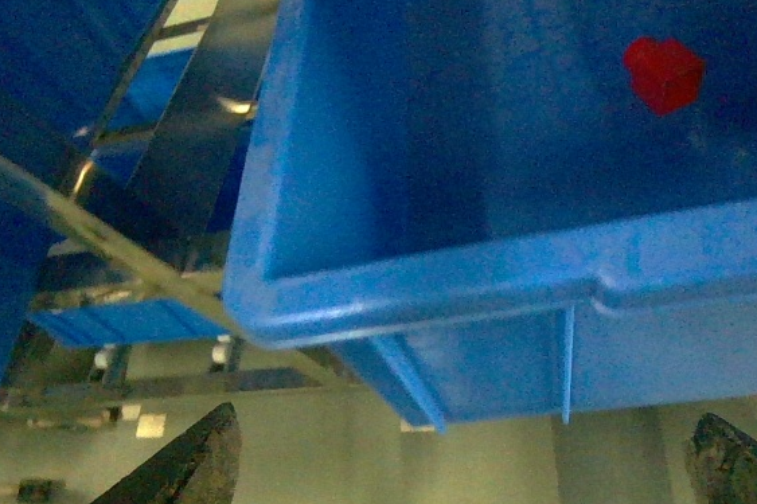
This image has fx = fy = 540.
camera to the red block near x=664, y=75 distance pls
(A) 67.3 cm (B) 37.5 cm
B
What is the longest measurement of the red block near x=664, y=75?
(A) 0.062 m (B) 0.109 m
A
